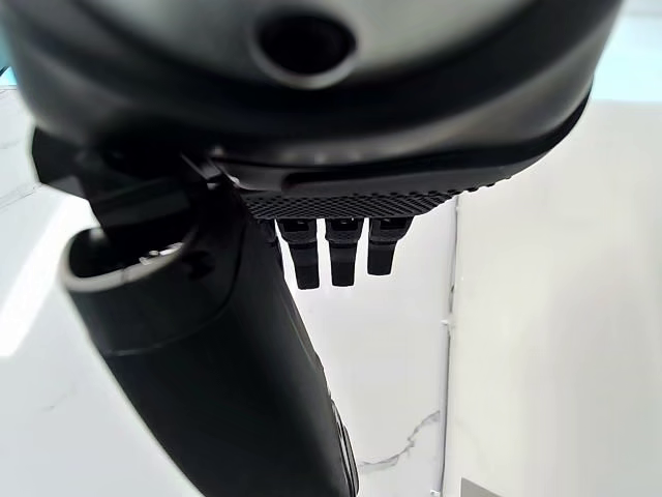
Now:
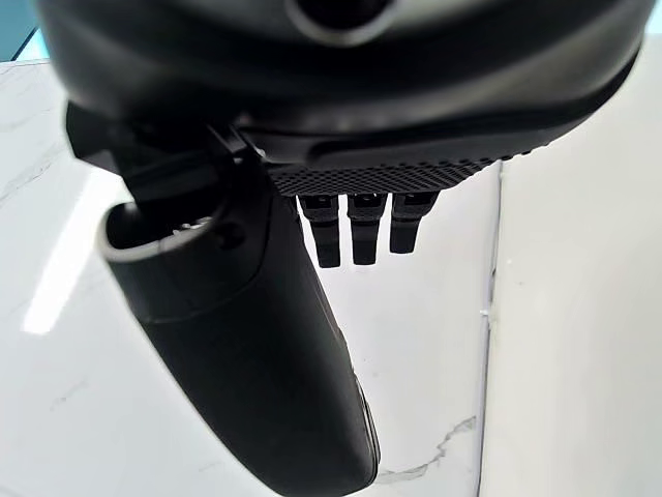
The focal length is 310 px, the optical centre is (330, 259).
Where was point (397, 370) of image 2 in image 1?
[373, 373]
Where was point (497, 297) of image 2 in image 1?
[455, 309]
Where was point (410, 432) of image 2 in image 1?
[383, 427]
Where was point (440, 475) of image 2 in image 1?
[409, 464]
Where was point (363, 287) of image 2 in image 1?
[343, 300]
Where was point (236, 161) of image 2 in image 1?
on the gripper
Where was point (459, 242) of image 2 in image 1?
[425, 262]
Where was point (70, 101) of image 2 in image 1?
on the gripper
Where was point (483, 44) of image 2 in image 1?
on the gripper
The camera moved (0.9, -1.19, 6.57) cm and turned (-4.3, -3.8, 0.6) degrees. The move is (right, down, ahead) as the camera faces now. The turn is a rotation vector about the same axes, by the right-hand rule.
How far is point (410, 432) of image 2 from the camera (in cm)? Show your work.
In image 1: (383, 427)
Lens distortion: small
Without the rotation = (383, 427) rotated by (4.3, 3.8, -0.6) degrees = (404, 399)
Disparity in y = 399 - 432 = -33 px
Pixels from centre = 399 - 259 = 140 px
Depth = (focal length * move down - pixels from centre * move ahead) / disparity = (310 * (-1.19) - 140 * 6.57) / (-33) = (-368.9 - 919.8) / (-33) = -1288.7 / (-33) = 39.1 cm
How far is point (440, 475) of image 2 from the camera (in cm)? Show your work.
In image 1: (409, 464)
Lens distortion: small
Without the rotation = (409, 464) rotated by (4.3, 3.8, -0.6) degrees = (429, 435)
Disparity in y = 435 - 475 = -40 px
Pixels from centre = 435 - 259 = 176 px
Depth = (focal length * move down - pixels from centre * move ahead) / disparity = (310 * (-1.19) - 176 * 6.57) / (-40) = (-368.9 - 1156.32) / (-40) = -1525.22 / (-40) = 38.1 cm
